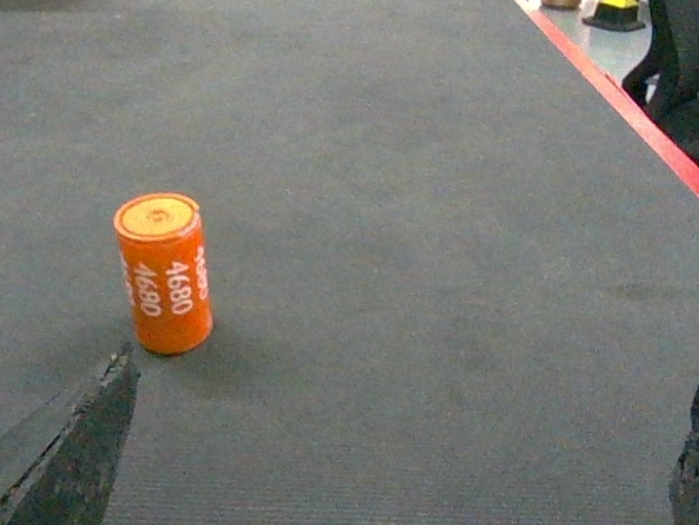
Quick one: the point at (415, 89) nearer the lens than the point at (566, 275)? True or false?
False.
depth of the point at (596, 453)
About 0.339 m.
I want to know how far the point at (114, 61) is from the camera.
About 0.824 m.
